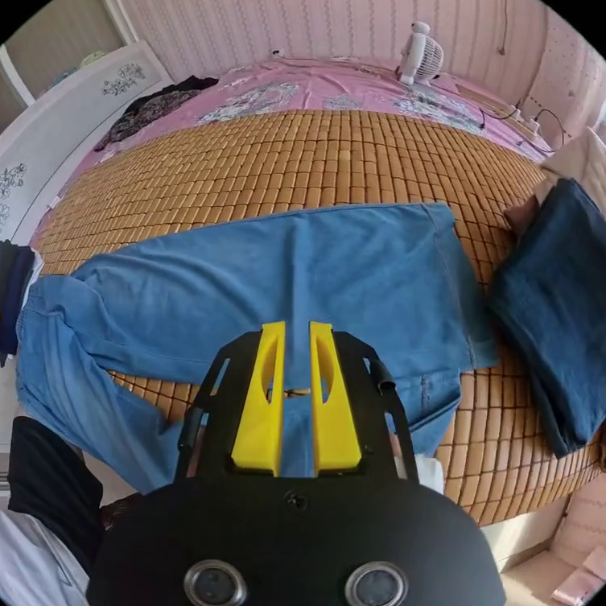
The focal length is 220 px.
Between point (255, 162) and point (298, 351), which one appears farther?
point (255, 162)

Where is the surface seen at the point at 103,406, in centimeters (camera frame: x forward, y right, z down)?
(19.5, -25.3, 12.3)

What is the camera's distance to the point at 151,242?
0.965ft

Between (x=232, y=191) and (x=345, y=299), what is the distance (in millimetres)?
251

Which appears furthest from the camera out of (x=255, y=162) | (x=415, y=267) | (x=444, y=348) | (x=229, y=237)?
(x=255, y=162)

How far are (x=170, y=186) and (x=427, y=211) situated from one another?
44.0 cm

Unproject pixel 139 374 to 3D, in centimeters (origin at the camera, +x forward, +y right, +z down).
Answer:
(21.4, -19.3, 8.0)

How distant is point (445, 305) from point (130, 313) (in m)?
0.38

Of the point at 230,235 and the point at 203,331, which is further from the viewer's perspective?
the point at 230,235

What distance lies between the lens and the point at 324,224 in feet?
0.87

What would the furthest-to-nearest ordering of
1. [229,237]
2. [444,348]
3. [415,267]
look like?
[229,237], [415,267], [444,348]

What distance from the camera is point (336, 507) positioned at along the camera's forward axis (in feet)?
0.12

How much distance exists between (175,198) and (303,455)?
42.7cm

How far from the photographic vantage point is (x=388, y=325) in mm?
209

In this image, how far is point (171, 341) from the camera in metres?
0.23

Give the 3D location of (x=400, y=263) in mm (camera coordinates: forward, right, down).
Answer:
(234, 107, -45)

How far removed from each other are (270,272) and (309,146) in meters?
0.27

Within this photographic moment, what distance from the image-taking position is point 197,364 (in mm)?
212

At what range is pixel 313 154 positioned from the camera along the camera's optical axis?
1.119 ft

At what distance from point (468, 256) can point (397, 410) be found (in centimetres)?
25.8

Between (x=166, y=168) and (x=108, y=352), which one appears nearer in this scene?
(x=108, y=352)

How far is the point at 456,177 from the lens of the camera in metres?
0.30

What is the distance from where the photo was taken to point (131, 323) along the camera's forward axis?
0.24 meters
